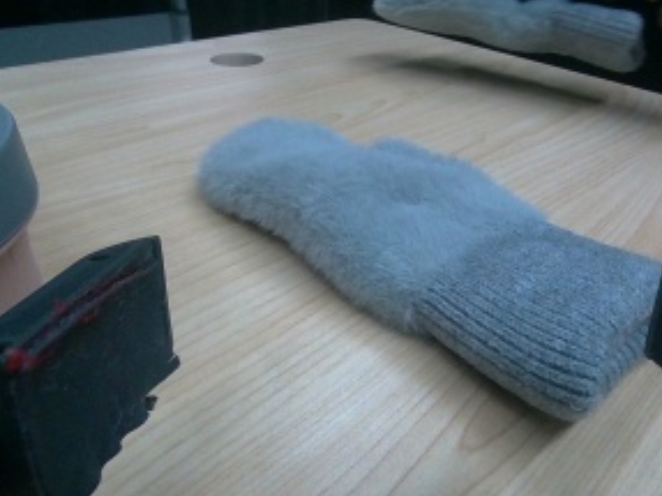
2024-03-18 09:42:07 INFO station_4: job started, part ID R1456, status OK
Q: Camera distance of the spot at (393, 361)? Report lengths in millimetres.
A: 172 mm
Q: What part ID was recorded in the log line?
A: R1456
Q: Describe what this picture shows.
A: A fluffy grey mitten with a ribbed cuff lies on a light wood-grain surface, with a similar one farther back and dark gripper parts at the edges.
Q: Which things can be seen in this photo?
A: fuzzy grey mittens, a wooden table, gripper jaws
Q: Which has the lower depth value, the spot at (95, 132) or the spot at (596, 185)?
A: The spot at (596, 185)
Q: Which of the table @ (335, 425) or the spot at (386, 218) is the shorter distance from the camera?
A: The table @ (335, 425)
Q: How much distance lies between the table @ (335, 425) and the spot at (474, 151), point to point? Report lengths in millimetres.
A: 225 mm
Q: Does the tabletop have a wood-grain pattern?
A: Yes, the tabletop has a visible wood-grain pattern.
